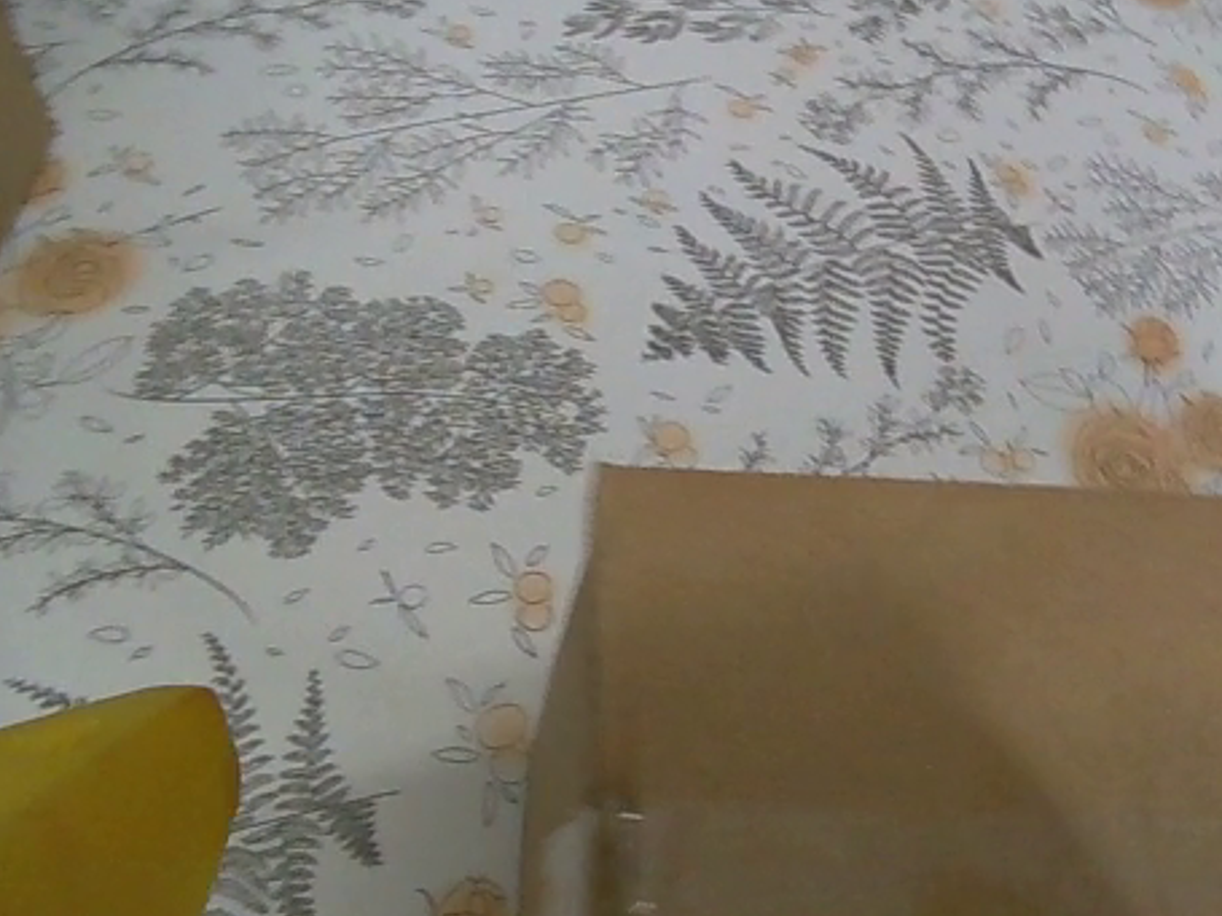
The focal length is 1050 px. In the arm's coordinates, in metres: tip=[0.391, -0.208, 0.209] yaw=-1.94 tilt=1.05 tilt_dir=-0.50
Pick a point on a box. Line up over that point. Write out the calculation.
Box: pixel (887, 734)
Going straight down, the gripper lands at: (715, 767)
Gap right in the image ≈ 0.019 m
Gap up in the image ≈ 0.004 m
Image right, in the arm's axes = (cos(yaw), sin(yaw)) = (cos(-1.94), sin(-1.94)) = (-0.361, -0.933)
Image up, in the arm's axes = (-sin(yaw), cos(yaw)) = (0.933, -0.361)
Move = gap right * image right + gap up * image up = 0.019 * (-0.361, -0.933) + 0.004 * (0.933, -0.361) = (-0.003, -0.019) m
New position = tip + move = (0.391, -0.208) + (-0.003, -0.019) = (0.388, -0.227) m
Distance to move = sqrt((-0.003)^2 + (-0.019)^2) = 0.019 m
Lined up before the move (within 0.02 m)? 0.019 < 0.02, so yes
